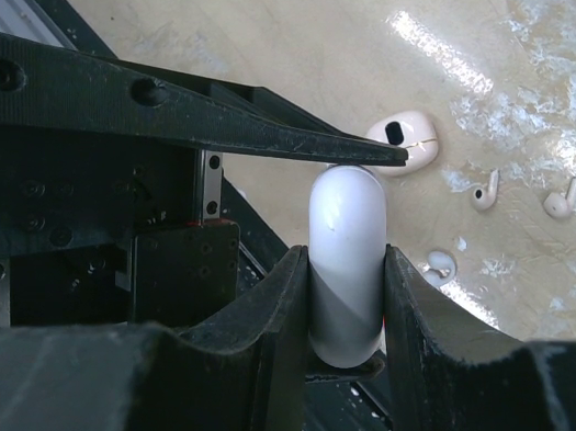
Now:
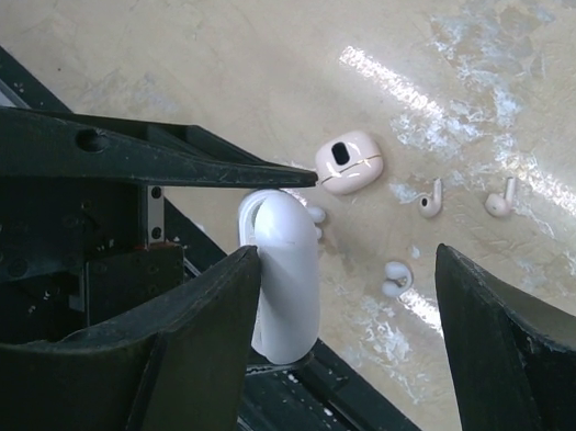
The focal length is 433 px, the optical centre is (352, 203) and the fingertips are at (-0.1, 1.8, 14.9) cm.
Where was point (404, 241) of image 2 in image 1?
[451, 232]
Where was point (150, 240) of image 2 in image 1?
[205, 216]
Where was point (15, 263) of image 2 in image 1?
[58, 231]
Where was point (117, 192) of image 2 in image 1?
[171, 158]
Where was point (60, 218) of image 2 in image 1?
[110, 183]
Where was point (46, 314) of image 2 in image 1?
[90, 290]
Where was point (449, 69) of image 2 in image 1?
[521, 52]
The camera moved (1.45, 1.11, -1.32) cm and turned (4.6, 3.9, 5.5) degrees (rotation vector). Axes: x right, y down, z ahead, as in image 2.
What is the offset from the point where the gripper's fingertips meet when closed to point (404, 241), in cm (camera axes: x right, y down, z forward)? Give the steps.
Match in image 1: (451, 232)
Lens distortion: small
With the camera's turn undone = (451, 232) rotated by (-4.6, -3.9, -5.5) degrees = (425, 258)
Parallax in x = 425 - 404 = 21 px
Pixels from centre = 425 - 352 = 73 px
Depth = (focal length * move right - pixels from centre * move ahead) / parallax = (433 * 1.45 - 73 * (-1.32)) / 21 = (627.85 - (-96.36)) / 21 = 724.21 / 21 = 34.5 cm
Right of the camera = (x - centre x) * depth / focal length = (404 - 352) * 34.5 / 433 = 4.1 cm
Down from the camera = (y - centre y) * depth / focal length = (241 - 203) * 34.5 / 433 = 3.0 cm
From the fingertips = (right, down, depth) - fingertips = (4.1, 3.0, 34.5) - (-0.1, 1.8, 14.9) = (4.2, 1.2, 19.6) cm
Between the fingers? no
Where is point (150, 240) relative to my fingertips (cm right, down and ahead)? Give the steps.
Match in image 1: (205, 216)
Lens distortion: small
With the camera's turn undone = (205, 216) rotated by (-4.6, -3.9, -5.5) degrees = (174, 268)
Parallax in y = 268 - 240 = 28 px
Pixels from centre = 268 - 203 = 65 px
Depth = (focal length * move down - pixels from centre * move ahead) / parallax = (433 * 1.11 - 65 * (-1.32)) / 28 = (480.63 - (-85.8)) / 28 = 566.43 / 28 = 20.2 cm
Right of the camera = (x - centre x) * depth / focal length = (150 - 352) * 20.2 / 433 = -9.4 cm
Down from the camera = (y - centre y) * depth / focal length = (240 - 203) * 20.2 / 433 = 1.7 cm
From the fingertips = (right, down, depth) - fingertips = (-9.4, 1.7, 20.2) - (-0.1, 1.8, 14.9) = (-9.3, -0.1, 5.3) cm
Between the fingers? no
